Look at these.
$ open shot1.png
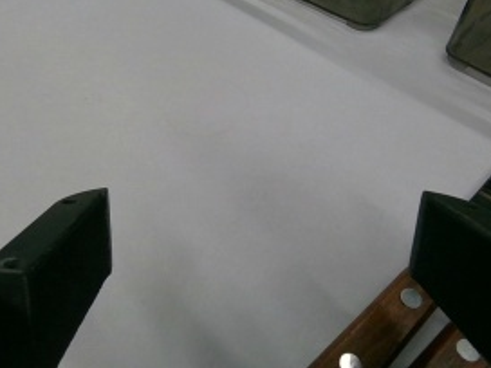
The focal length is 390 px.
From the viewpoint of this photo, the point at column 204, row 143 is 16.6 cm away.
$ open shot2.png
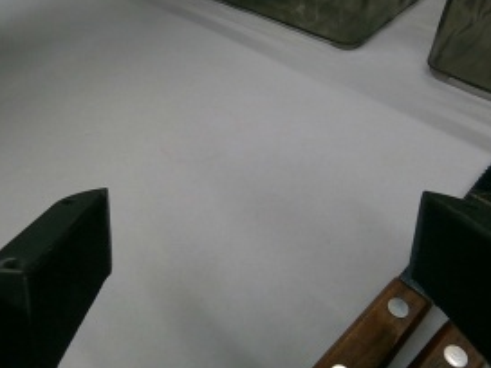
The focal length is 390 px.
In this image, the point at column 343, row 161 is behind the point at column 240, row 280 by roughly 3.0 cm.
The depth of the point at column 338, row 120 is 18.6 cm.
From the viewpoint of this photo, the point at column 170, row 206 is 16.3 cm away.
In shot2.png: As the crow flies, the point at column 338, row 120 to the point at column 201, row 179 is 7.0 cm.
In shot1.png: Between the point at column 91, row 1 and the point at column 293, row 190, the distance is 19.2 cm.
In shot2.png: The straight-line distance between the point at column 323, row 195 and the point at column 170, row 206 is 6.3 cm.
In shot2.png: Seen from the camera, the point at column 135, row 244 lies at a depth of 15.3 cm.
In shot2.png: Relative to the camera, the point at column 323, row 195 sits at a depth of 15.9 cm.
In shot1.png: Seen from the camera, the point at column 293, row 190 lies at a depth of 15.1 cm.
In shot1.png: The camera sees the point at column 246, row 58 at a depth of 20.1 cm.
